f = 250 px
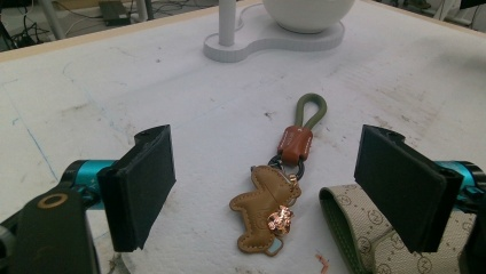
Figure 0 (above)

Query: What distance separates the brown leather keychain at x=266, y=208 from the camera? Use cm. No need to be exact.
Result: The photo places the brown leather keychain at x=266, y=208 at a depth of 16 cm.
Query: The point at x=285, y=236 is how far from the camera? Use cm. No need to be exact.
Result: The depth of the point at x=285, y=236 is 16 cm.
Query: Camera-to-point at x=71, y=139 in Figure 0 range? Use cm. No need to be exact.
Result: Measured from the camera, the point at x=71, y=139 in Figure 0 is 20 cm away.
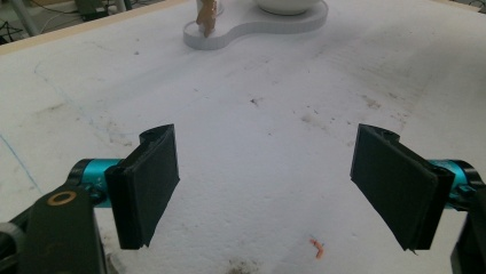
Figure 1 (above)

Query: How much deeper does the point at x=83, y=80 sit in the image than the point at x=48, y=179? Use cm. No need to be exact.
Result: Subtracting the depth of the point at x=48, y=179 from that of the point at x=83, y=80 gives 8 cm.
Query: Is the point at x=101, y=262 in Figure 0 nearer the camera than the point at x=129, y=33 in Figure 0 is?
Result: Yes
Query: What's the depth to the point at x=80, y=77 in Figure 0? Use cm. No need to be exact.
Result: In camera coordinates, the point at x=80, y=77 in Figure 0 has a depth of 26 cm.
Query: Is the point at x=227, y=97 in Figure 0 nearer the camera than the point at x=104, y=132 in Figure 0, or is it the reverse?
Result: Comparing how far the point at x=227, y=97 in Figure 0 and the point at x=104, y=132 in Figure 0 are from the camera, the nearer is the point at x=104, y=132 in Figure 0.
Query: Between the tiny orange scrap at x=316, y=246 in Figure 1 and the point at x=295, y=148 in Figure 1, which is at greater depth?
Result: Between the tiny orange scrap at x=316, y=246 in Figure 1 and the point at x=295, y=148 in Figure 1, the object deeper in the scene is the point at x=295, y=148 in Figure 1.
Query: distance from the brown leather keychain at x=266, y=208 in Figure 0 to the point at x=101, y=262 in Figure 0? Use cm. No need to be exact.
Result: The vector from the brown leather keychain at x=266, y=208 in Figure 0 to the point at x=101, y=262 in Figure 0 has a length of 10 cm.
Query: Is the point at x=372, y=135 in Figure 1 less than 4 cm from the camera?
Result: No
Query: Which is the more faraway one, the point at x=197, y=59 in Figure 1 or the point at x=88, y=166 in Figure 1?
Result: Of the point at x=197, y=59 in Figure 1 and the point at x=88, y=166 in Figure 1, the one sitting further away is the point at x=197, y=59 in Figure 1.
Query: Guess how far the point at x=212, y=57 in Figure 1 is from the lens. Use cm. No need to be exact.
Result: The distance from the camera to the point at x=212, y=57 in Figure 1 is 29 cm.
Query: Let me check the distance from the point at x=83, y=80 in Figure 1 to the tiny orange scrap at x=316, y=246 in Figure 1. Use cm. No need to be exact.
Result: The straight-line distance between the point at x=83, y=80 in Figure 1 and the tiny orange scrap at x=316, y=246 in Figure 1 is 26 cm.
